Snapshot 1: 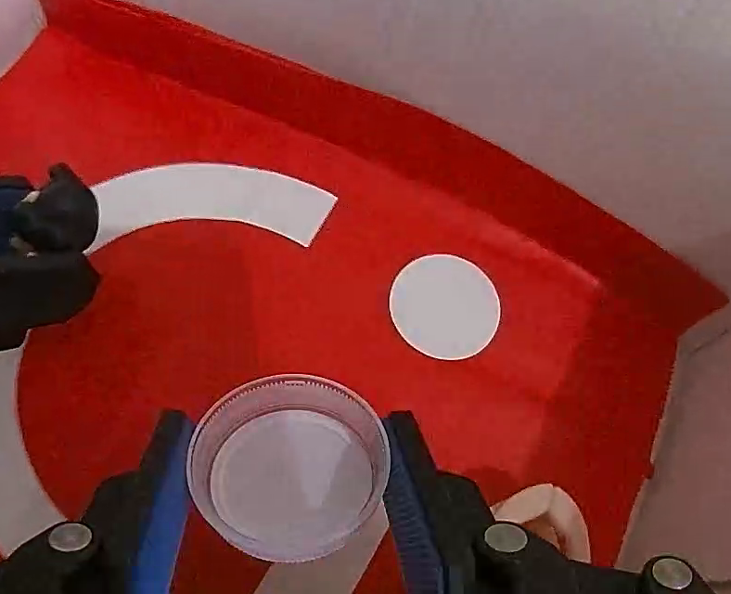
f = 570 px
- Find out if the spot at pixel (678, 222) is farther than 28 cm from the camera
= no
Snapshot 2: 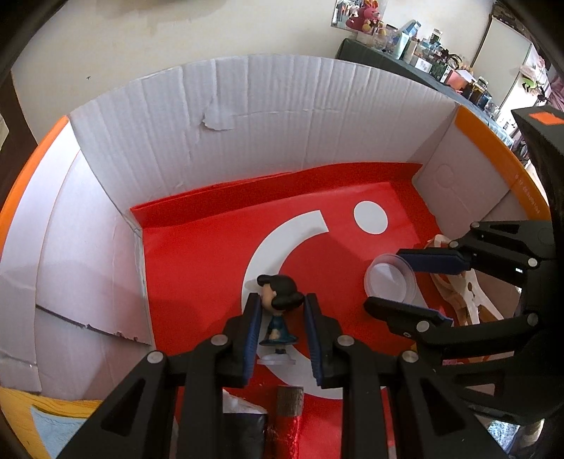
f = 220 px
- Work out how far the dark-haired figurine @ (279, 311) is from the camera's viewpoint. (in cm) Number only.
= 11.2
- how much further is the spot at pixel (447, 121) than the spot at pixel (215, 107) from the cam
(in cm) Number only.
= 3.9
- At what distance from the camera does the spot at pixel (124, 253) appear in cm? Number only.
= 10.8
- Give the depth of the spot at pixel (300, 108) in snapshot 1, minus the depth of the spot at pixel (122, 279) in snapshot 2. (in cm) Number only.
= 7.4
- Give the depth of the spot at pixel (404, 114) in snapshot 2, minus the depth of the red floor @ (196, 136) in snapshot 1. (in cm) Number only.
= -4.9
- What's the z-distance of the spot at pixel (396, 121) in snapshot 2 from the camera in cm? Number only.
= 12.6
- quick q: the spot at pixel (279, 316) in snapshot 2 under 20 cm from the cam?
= yes
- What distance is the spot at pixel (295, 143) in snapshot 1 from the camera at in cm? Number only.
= 17.5
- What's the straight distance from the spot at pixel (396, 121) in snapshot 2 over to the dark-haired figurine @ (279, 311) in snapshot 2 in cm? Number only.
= 15.5
